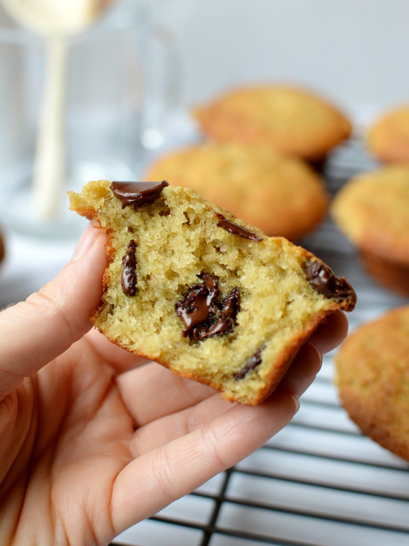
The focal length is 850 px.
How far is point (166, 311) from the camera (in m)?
0.200
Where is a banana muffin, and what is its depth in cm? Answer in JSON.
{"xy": [206, 287], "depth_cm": 19.9}
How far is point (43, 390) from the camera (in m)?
0.220
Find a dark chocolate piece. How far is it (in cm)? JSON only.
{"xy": [208, 310], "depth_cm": 19.6}
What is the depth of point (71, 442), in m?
0.216
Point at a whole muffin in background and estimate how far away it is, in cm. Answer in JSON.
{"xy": [251, 185], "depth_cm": 34.9}
